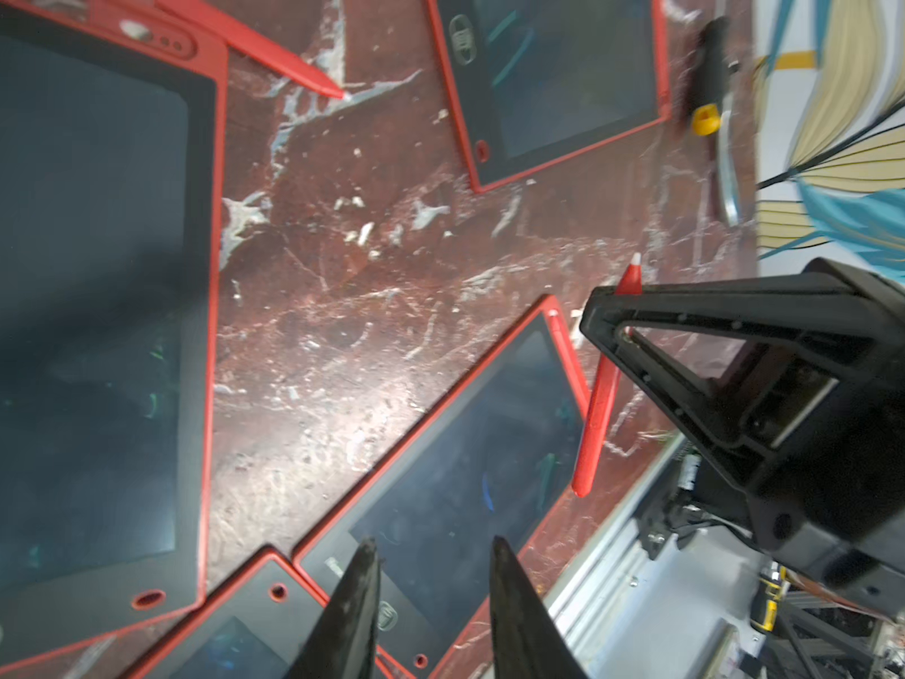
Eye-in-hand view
In which direction and by how much should the end effector translate sideways to align with the red stylus at (605, 387) (meters)? Positive means right.

0.075

Ignoring left-right and up-down, how far ahead of the fingers along the approach axis is the red stylus at (605, 387) (meters)?

0.077

